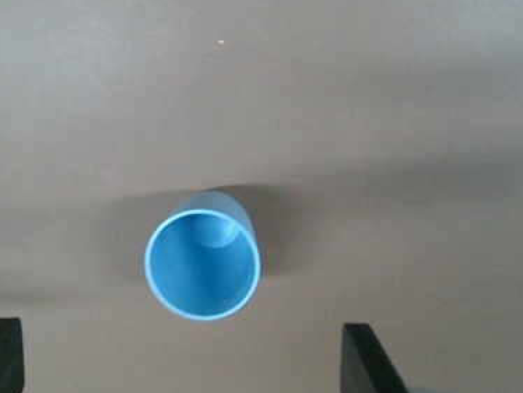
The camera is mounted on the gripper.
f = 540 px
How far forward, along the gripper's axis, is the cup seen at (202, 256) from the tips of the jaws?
0.293 m
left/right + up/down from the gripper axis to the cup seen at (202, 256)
0.003 m left, 0.056 m down
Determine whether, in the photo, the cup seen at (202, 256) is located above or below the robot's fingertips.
above
